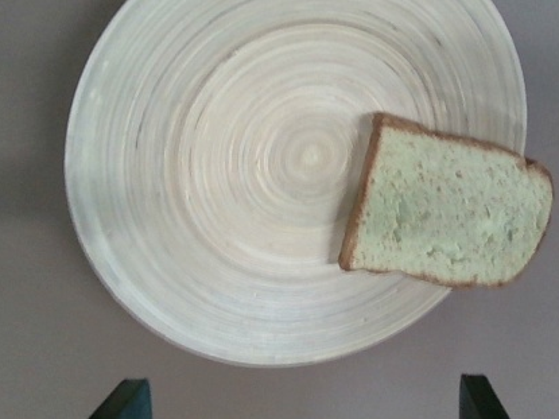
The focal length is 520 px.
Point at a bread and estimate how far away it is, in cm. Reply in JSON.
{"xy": [451, 209], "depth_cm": 37.4}
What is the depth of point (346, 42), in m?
0.33
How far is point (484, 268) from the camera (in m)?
0.39
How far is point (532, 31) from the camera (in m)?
0.40
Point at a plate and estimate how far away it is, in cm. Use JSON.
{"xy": [233, 85], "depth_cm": 32.1}
